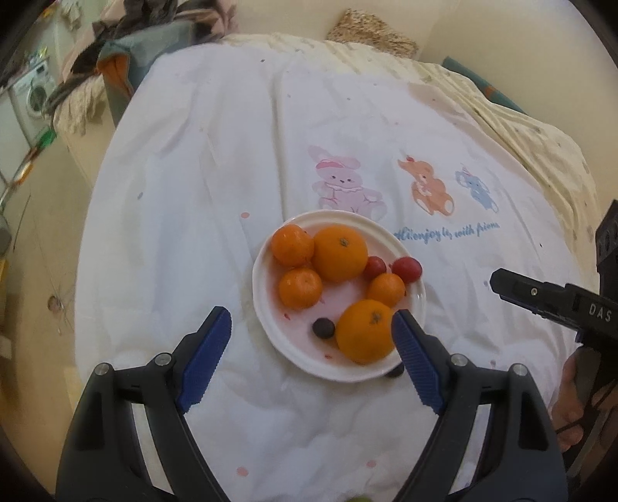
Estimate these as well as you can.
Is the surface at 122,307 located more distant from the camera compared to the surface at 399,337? yes
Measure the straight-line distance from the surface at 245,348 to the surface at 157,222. 6.4 in
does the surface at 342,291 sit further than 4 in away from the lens yes
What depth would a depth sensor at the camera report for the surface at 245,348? 8.0 in
